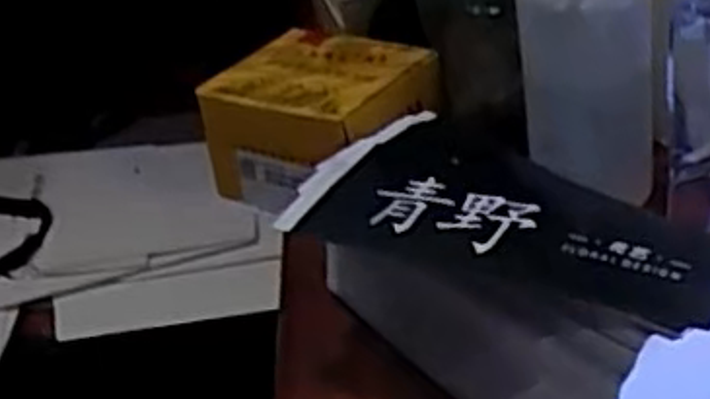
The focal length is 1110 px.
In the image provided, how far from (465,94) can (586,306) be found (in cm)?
30.0

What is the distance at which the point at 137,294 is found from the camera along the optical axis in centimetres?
106.2

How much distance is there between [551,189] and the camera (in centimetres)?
53.2

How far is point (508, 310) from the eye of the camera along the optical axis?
46.7 cm

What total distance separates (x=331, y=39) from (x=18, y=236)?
556mm

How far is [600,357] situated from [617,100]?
0.217m

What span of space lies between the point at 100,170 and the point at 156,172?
68mm

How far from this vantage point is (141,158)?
1236 mm

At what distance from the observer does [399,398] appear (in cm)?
53.7

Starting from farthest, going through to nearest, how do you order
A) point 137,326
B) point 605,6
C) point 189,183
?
point 189,183, point 137,326, point 605,6

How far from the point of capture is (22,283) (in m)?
1.084

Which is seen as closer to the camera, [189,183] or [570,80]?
[570,80]

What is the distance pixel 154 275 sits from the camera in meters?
1.089

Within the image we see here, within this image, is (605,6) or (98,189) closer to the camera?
(605,6)

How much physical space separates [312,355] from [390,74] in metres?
0.190

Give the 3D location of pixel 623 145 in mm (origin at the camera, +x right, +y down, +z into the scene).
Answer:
(153, -32, 627)

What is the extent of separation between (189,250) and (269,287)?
0.105 meters

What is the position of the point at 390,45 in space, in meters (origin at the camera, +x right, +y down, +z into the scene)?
(0.023, -0.095, 0.709)

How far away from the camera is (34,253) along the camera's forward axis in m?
1.120

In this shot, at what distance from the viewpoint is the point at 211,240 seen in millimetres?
1122

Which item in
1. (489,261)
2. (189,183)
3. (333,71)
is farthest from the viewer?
(189,183)

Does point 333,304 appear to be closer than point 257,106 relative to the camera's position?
Yes

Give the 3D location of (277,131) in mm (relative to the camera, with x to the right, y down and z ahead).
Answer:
(-44, -39, 671)
